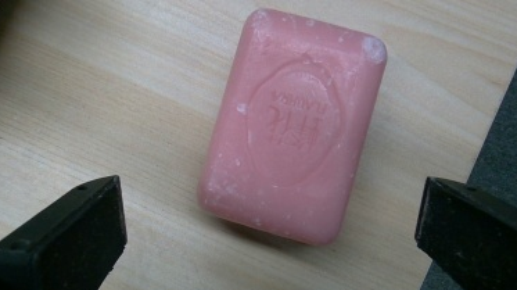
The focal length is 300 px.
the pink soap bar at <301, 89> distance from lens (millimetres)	102
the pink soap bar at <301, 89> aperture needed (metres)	0.050
